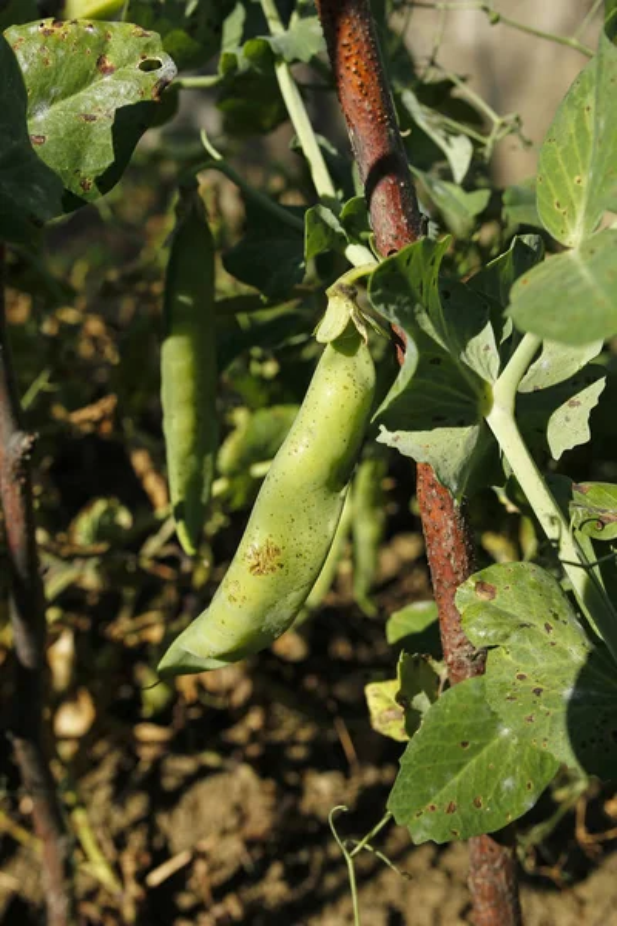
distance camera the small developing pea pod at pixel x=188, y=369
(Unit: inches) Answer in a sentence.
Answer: The small developing pea pod at pixel x=188, y=369 is at a depth of 13.5in.
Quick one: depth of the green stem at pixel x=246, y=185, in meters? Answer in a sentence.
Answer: The camera is separated from the green stem at pixel x=246, y=185 by 0.321m.
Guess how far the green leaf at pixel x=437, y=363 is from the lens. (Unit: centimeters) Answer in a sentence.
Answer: Looking through the camera, the green leaf at pixel x=437, y=363 is about 26.2cm away.
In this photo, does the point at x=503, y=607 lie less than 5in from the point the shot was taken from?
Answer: no
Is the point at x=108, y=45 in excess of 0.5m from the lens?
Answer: no
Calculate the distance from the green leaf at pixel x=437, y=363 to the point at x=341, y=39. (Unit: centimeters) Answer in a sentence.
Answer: A straight line from the green leaf at pixel x=437, y=363 to the point at x=341, y=39 would be 6.1cm long.
